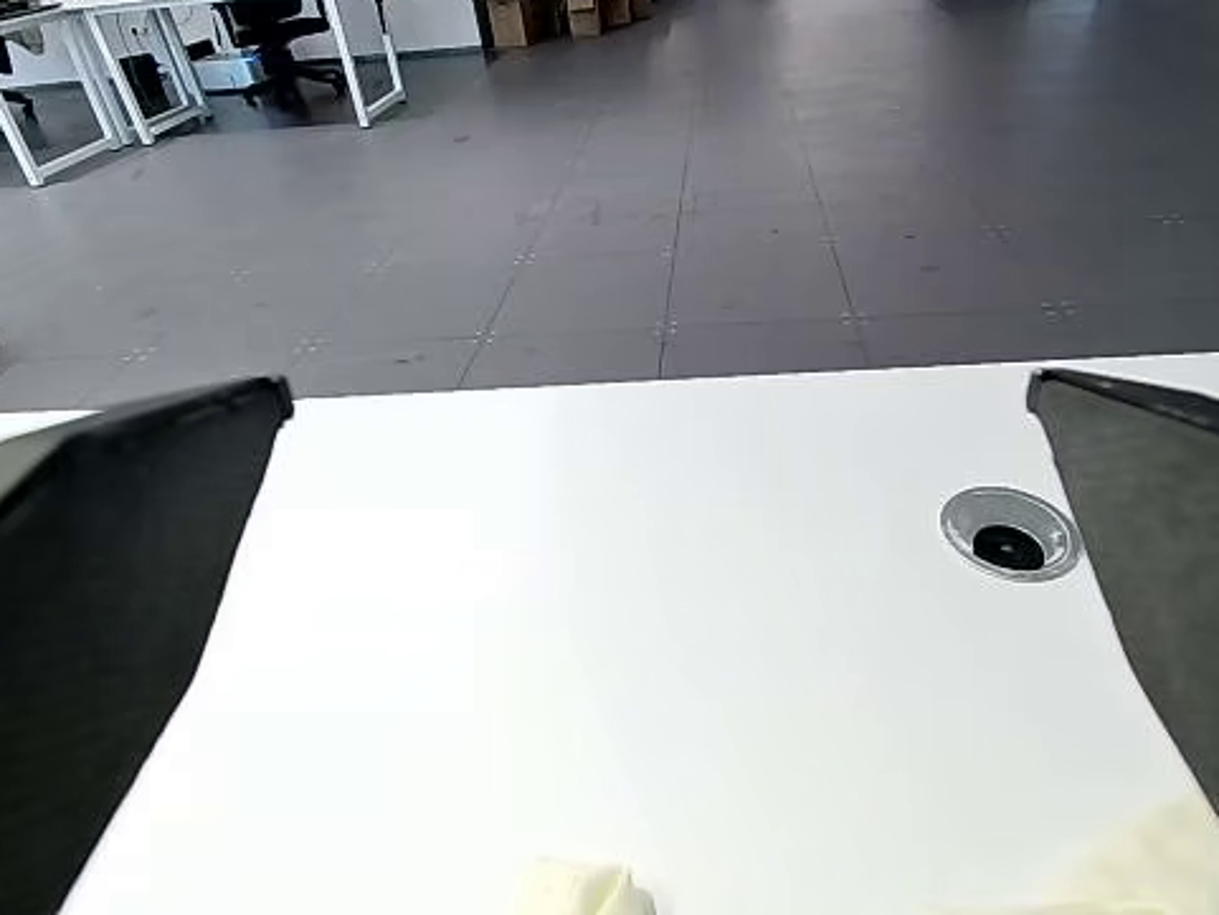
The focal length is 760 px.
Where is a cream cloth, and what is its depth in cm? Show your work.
Pixel: (576, 911)
Edge pixels: (515, 908), (655, 908)
Apparent size = 655 - 515 = 140 px
Actual size ≈ 4.8 cm
Depth = focal length · actual size / apparent size = 760 · 4.8 / 140 = 26.1 cm
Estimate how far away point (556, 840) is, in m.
0.280
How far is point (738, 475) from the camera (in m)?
0.450
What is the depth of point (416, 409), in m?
0.545
